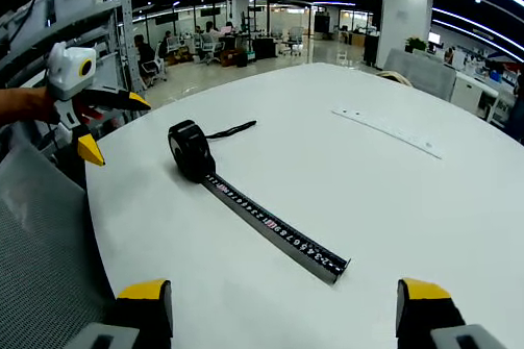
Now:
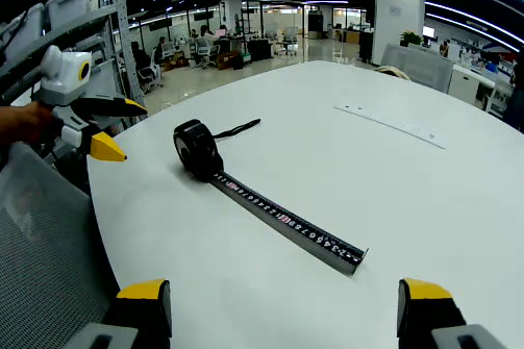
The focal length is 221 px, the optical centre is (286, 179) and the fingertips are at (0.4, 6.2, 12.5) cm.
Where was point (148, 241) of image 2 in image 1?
[142, 240]
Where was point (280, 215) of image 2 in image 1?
[267, 219]
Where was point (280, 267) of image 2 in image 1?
[264, 272]
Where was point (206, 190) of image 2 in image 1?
[198, 191]
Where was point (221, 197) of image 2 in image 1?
[212, 199]
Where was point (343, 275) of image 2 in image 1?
[325, 284]
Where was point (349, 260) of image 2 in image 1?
[331, 269]
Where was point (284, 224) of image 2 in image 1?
[270, 229]
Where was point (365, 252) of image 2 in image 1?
[347, 262]
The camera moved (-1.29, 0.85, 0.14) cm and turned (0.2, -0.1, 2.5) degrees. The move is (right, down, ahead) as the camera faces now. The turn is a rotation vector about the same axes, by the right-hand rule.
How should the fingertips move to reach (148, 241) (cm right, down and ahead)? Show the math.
Same point in image 1: (142, 240)
Lens distortion: too large to triangulate
Estimated depth ~ 24.2 cm
Right of the camera ~ -18.2 cm
Down from the camera ~ 8.1 cm
From the fingertips = (right, down, depth) - fingertips = (-18.2, 8.1, 24.2) - (0.4, 6.2, 12.5) = (-18.6, 1.9, 11.7) cm
Between the fingers? no
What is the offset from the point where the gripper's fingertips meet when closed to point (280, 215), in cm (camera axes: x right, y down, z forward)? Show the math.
Same point in image 1: (267, 219)
Lens distortion: small
Corrected for the turn = (267, 219) rotated by (-0.2, 0.1, -2.5) degrees = (269, 221)
Parallax in x = 269 - 280 = -11 px
Pixels from centre = 269 - 286 = -17 px
Depth = (focal length * move right - pixels from centre * move ahead) / parallax = (221 * (-1.29) - (-17) * 0.14) / (-11) = (-285.09 - (-2.38)) / (-11) = -282.71 / (-11) = 25.7 cm
Right of the camera = (x - centre x) * depth / focal length = (280 - 286) * 25.7 / 221 = -0.7 cm
Down from the camera = (y - centre y) * depth / focal length = (215 - 179) * 25.7 / 221 = 4.2 cm
From the fingertips = (right, down, depth) - fingertips = (-0.7, 4.2, 25.7) - (0.4, 6.2, 12.5) = (-1.1, -2.0, 13.2) cm
Between the fingers? no
